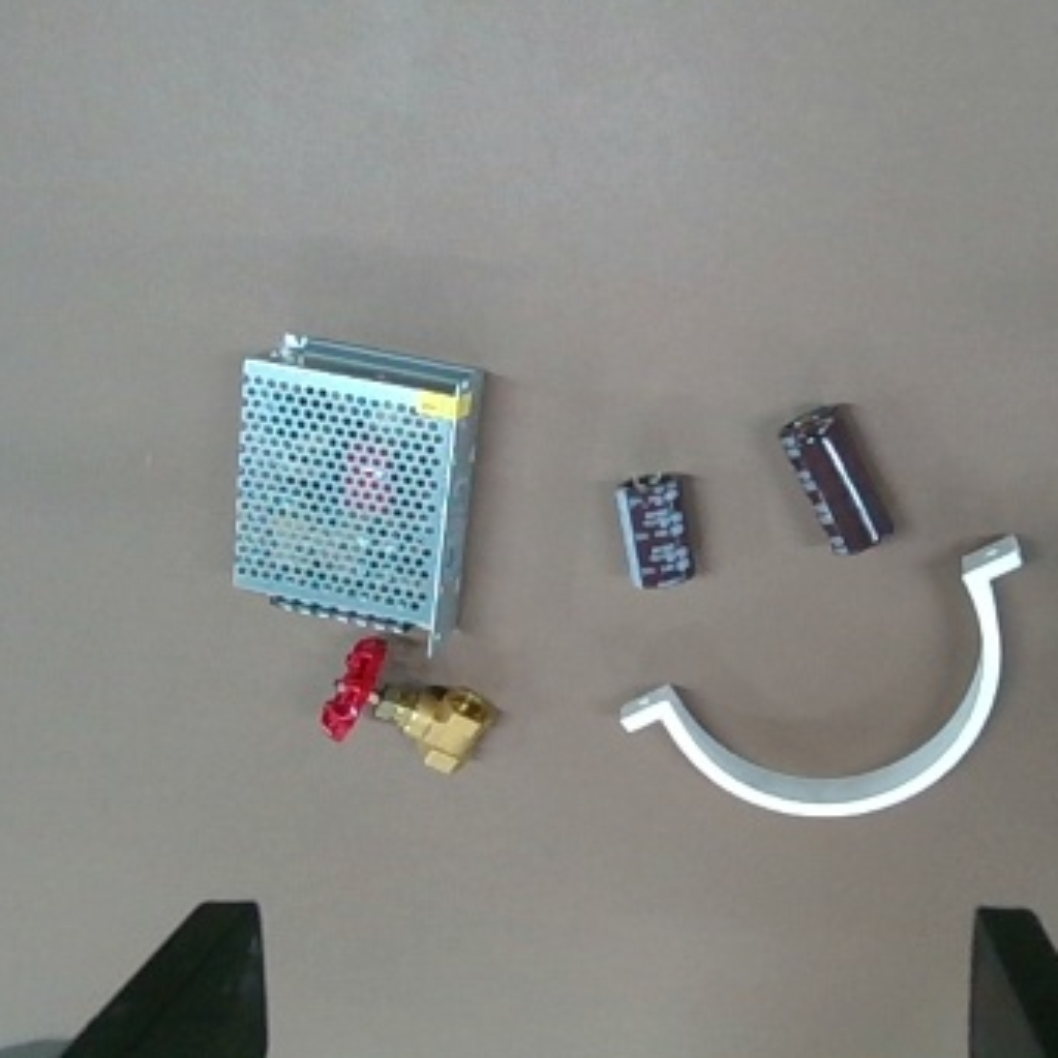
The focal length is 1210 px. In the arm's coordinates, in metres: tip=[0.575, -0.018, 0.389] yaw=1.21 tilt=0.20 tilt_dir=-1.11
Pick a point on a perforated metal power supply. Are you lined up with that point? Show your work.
Perforated metal power supply: at (349, 491)
Spot straight below the gripper: (784, 463)
Gap right in the image ≈ -0.195 m
Gap up in the image ≈ -0.012 m
Image right, in the arm's axes = (cos(yaw), sin(yaw)) = (cos(1.21), sin(1.21)) = (0.353, 0.936)
Image up, in the arm's axes = (-sin(yaw), cos(yaw)) = (-0.936, 0.353)
Move = gap right · image right + gap up · image up = -0.195 · (0.353, 0.936) + (-0.012) · (-0.936, 0.353) = (-0.058, -0.187) m
New position = tip + move = (0.575, -0.018) + (-0.058, -0.187) = (0.517, -0.205) m
Length of the move = √((-0.058)² + (-0.187)²) = 0.196 m
Lined up (within 0.02 m)? 0.196 ≥ 0.02, so no
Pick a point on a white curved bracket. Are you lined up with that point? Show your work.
White curved bracket: at (836, 798)
Spot straight below the gripper: (784, 463)
Gap right in the image ≈ 0.023 m
Gap up in the image ≈ -0.162 m
Image right, in the arm's axes = (cos(yaw), sin(yaw)) = (cos(1.21), sin(1.21)) = (0.353, 0.936)
Image up, in the arm's axes = (-sin(yaw), cos(yaw)) = (-0.936, 0.353)
Move = gap right · image right + gap up · image up = 0.023 · (0.353, 0.936) + (-0.162) · (-0.936, 0.353) = (0.160, -0.036) m
New position = tip + move = (0.575, -0.018) + (0.160, -0.036) = (0.735, -0.054) m
Length of the move = √(0.160² + (-0.036)²) = 0.164 m
Lined up (within 0.02 m)? 0.164 ≥ 0.02, so no
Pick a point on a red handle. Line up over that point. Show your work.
Red handle: at (355, 687)
Spot straight below the gripper: (784, 463)
Gap right in the image ≈ -0.199 m
Gap up in the image ≈ -0.104 m
Image right, in the arm's axes = (cos(yaw), sin(yaw)) = (cos(1.21), sin(1.21)) = (0.353, 0.936)
Image up, in the arm's axes = (-sin(yaw), cos(yaw)) = (-0.936, 0.353)
Move = gap right · image right + gap up · image up = -0.199 · (0.353, 0.936) + (-0.104) · (-0.936, 0.353) = (0.027, -0.223) m
New position = tip + move = (0.575, -0.018) + (0.027, -0.223) = (0.602, -0.241) m
Length of the move = √(0.027² + (-0.223)²) = 0.225 m
Lined up already (within 0.02 m)? 0.225 ≥ 0.02, so no
